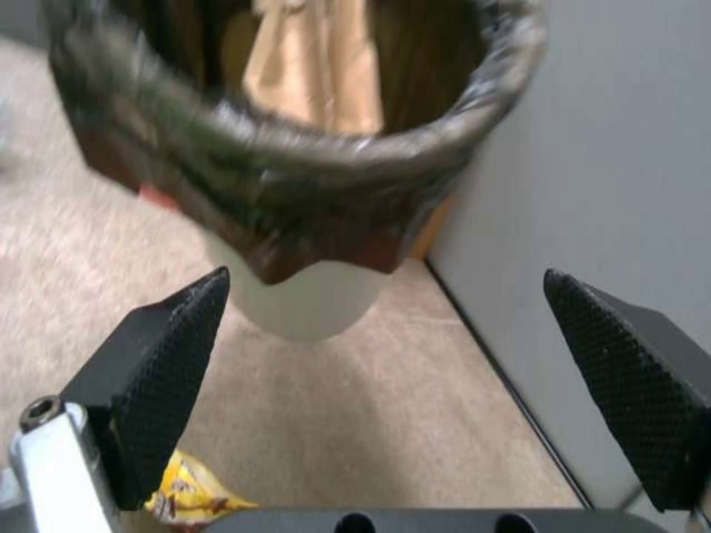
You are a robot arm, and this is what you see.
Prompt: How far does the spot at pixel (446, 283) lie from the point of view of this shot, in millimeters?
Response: The spot at pixel (446, 283) lies at roughly 888 mm from the camera.

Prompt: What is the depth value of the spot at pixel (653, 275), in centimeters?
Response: Seen from the camera, the spot at pixel (653, 275) lies at a depth of 51.8 cm.

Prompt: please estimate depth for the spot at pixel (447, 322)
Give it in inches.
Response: The z-distance from the camera to the spot at pixel (447, 322) is 27.9 in.

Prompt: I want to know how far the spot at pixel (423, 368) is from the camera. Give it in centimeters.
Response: The spot at pixel (423, 368) has a depth from the camera of 58.1 cm.

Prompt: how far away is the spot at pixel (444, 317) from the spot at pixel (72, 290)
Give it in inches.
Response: The real-world distance between the spot at pixel (72, 290) and the spot at pixel (444, 317) is approximately 22.8 in.

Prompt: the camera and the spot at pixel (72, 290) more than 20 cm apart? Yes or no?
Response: Yes.

